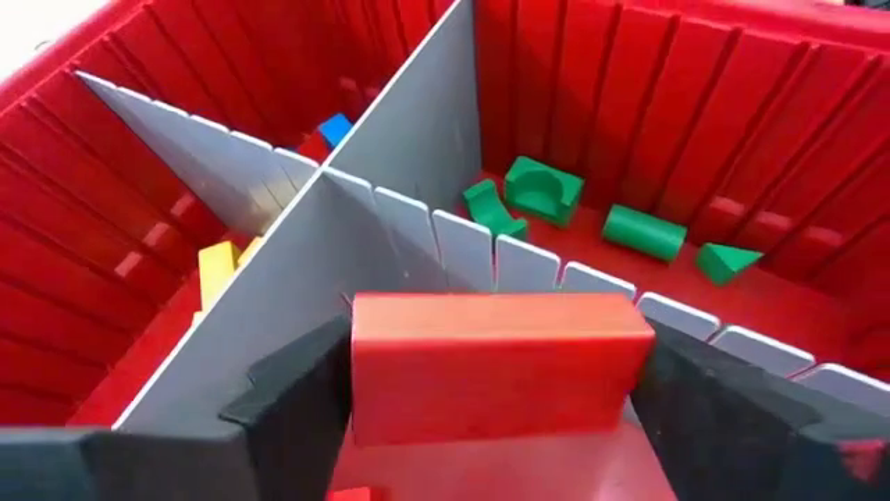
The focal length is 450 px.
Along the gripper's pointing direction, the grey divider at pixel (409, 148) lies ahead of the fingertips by 19 cm.
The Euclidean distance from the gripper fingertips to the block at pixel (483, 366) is 2 cm.
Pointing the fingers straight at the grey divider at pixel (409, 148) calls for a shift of 4 cm to the left and 2 cm up.
